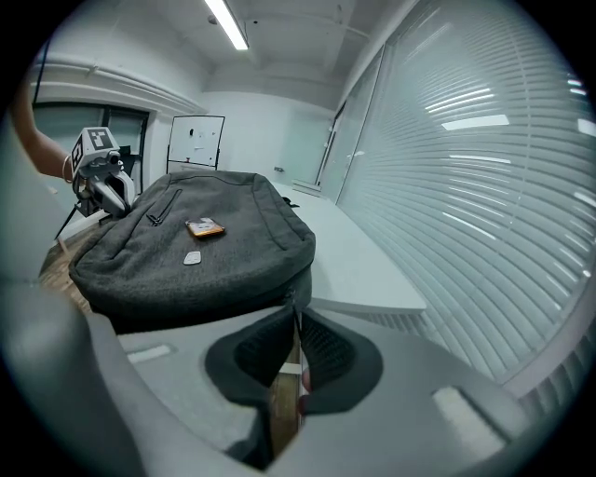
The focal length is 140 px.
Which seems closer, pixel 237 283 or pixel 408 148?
pixel 237 283

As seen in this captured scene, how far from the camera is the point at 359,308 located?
179 mm

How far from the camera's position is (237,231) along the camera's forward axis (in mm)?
200

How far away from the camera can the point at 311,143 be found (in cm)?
254.7

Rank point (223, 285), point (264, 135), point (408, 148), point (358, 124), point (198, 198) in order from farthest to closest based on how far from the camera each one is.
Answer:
point (264, 135), point (358, 124), point (408, 148), point (198, 198), point (223, 285)

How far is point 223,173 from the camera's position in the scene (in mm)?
352

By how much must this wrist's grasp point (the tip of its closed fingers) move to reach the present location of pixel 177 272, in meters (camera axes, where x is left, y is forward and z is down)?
(0.116, 0.007, -0.018)

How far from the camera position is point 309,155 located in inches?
104.37

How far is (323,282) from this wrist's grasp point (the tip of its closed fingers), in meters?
0.105

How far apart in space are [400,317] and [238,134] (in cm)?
361.3

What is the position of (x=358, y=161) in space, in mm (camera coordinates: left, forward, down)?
(-375, 791, -488)

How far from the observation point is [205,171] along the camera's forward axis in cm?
32.0

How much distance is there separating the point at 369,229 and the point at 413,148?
347 mm

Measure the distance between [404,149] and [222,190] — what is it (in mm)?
611

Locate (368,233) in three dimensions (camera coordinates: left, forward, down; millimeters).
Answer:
(-288, 549, -20)

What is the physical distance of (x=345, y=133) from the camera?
48.02 inches

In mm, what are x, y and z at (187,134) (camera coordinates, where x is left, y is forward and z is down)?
(2133, 1890, -1986)

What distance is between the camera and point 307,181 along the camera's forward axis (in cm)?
288.9

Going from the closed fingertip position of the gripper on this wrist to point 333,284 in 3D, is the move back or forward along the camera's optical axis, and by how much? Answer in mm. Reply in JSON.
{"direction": "forward", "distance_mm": 97}

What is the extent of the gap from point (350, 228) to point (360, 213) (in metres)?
0.181

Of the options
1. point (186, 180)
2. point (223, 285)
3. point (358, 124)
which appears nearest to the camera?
point (223, 285)

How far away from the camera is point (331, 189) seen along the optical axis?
1.300 metres

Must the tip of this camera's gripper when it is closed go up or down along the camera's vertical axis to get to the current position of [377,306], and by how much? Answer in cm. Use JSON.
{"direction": "down", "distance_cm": 5.0}

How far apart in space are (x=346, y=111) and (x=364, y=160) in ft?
4.522

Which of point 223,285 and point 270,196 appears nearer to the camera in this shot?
point 223,285

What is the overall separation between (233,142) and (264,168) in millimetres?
940

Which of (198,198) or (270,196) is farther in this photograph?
(270,196)
